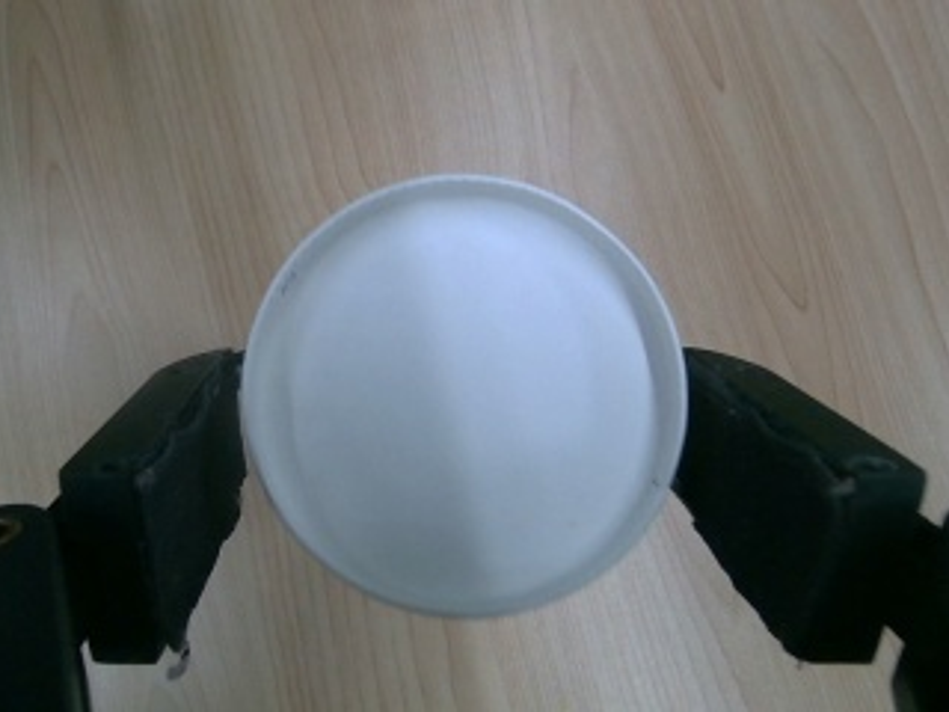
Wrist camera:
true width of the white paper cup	5.9 centimetres.
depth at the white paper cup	8.7 centimetres.
